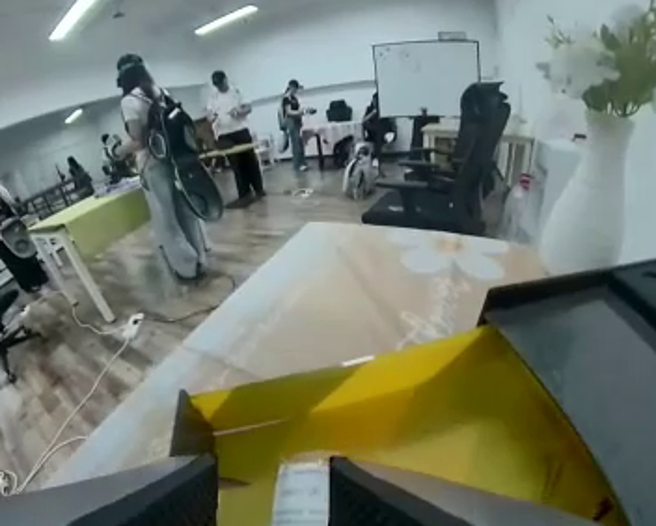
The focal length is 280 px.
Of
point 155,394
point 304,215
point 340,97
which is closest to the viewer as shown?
point 155,394

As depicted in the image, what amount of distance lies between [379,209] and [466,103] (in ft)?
2.171

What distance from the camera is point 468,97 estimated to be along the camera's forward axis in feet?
4.060

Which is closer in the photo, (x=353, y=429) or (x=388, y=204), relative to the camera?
(x=353, y=429)

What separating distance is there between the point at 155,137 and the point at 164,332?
122.7 cm

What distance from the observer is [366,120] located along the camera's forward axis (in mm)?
4800

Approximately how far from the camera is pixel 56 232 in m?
1.206

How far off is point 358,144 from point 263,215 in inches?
102.29

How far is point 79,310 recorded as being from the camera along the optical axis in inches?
66.06

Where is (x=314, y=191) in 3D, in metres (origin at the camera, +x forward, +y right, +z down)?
(3.868, -0.172, -0.972)

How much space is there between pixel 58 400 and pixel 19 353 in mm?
909

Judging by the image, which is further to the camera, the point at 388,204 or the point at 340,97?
the point at 340,97

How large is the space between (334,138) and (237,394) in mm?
5220

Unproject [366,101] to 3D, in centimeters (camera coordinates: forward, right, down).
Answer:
(519.6, 78.4, -301.1)

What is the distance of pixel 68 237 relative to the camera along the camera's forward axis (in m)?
1.236

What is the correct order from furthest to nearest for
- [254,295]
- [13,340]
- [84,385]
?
1. [13,340]
2. [84,385]
3. [254,295]

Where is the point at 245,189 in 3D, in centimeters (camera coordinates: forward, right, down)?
(385.7, -112.3, -106.0)

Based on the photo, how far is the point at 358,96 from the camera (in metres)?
5.165

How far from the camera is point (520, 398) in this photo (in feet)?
0.554

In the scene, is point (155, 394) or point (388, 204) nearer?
point (155, 394)

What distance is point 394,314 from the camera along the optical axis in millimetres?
289

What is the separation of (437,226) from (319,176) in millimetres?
3620

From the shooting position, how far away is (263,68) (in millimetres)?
5193
